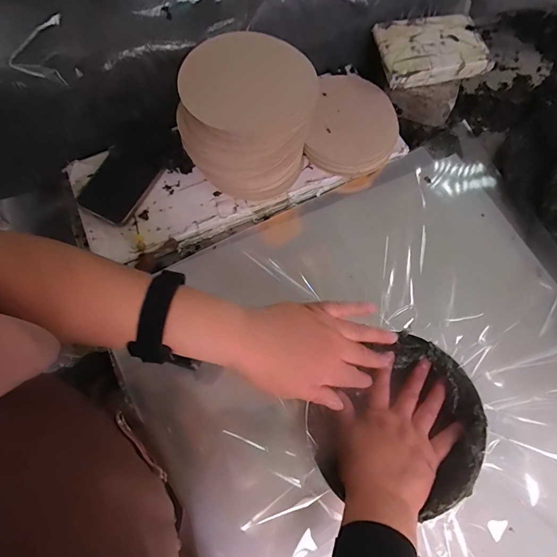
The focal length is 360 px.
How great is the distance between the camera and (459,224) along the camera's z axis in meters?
0.499

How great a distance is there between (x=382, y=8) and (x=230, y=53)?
0.878 feet

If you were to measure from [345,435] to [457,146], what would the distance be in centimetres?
43.7

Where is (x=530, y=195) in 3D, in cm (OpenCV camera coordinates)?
(34.3, -11.3, 49.4)

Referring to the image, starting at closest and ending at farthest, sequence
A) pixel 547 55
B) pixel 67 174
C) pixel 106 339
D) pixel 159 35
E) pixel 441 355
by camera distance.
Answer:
1. pixel 106 339
2. pixel 441 355
3. pixel 159 35
4. pixel 67 174
5. pixel 547 55

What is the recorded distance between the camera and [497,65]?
0.596 meters

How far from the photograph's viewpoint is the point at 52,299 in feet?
0.838

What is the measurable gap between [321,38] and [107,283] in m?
0.460

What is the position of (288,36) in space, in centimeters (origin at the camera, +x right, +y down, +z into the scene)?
(1.3, -32.9, 49.4)

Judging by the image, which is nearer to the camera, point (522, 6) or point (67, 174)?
point (67, 174)

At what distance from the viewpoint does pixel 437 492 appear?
1.089ft

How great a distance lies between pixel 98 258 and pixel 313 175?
0.314 m

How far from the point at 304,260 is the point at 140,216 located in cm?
22.8

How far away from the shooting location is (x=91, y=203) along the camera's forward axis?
523 mm

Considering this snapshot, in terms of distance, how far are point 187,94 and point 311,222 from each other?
0.218 meters

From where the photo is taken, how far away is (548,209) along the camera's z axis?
0.477 metres

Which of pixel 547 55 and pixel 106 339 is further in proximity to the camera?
pixel 547 55

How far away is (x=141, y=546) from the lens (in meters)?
0.204

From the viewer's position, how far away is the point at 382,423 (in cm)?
36.3

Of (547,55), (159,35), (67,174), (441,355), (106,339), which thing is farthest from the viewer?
(547,55)

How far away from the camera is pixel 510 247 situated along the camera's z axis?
48.5 cm

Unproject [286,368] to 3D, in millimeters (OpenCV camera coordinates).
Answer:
(7, 77, 312)

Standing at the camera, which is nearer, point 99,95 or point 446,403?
point 446,403
